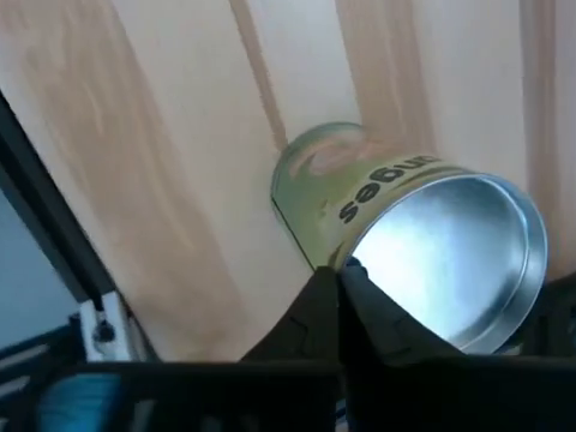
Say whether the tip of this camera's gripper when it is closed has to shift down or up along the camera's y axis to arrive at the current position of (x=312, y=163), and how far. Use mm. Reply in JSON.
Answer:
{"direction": "up", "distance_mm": 39}

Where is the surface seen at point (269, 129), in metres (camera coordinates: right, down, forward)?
(-0.008, -0.037, 0.168)

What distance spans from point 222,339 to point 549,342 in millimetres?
185

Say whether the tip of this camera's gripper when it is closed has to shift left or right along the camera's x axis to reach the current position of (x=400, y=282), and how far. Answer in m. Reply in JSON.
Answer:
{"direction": "right", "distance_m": 0.023}

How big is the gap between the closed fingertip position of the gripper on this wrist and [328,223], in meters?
0.02

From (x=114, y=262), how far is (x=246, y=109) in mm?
87

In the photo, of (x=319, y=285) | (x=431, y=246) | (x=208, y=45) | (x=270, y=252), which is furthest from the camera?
(x=270, y=252)

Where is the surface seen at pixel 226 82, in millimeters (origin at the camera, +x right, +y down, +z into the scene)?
(-25, -54, 160)

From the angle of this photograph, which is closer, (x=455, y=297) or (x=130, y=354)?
(x=455, y=297)

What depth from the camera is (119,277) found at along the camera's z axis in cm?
17.3

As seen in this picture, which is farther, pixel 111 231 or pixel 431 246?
pixel 111 231

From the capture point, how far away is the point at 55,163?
6.14 inches

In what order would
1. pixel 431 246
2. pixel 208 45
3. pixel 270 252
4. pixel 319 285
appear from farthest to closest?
pixel 270 252
pixel 208 45
pixel 431 246
pixel 319 285

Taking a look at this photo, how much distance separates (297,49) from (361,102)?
36 mm

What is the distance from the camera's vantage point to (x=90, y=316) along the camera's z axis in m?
0.17

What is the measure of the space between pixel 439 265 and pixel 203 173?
0.331 ft

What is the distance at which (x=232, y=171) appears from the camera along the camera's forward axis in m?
0.17

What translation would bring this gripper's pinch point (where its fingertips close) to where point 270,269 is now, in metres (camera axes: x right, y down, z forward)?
(-0.020, 0.006, 0.076)

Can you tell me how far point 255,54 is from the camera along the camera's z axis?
159 mm

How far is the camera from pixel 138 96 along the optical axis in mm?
155

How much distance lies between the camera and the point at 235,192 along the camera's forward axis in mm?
172

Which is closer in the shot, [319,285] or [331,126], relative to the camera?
[319,285]

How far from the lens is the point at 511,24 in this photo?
17.5cm

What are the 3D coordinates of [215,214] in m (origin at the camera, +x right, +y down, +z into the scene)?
(-0.032, -0.001, 0.173)

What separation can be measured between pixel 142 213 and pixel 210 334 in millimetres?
66

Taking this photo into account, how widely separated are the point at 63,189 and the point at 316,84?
0.11m

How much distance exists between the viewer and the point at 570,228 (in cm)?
21.2
